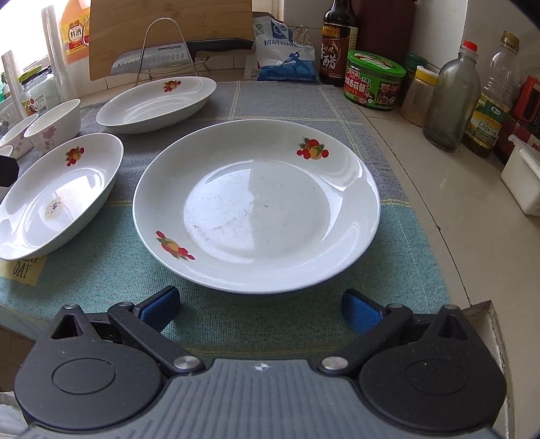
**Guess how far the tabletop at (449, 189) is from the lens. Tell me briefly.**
Somewhere near 23.3 cm.

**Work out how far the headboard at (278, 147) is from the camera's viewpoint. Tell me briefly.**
There isn't a headboard in this view.

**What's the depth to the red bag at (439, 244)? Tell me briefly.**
I can't find the red bag in this picture.

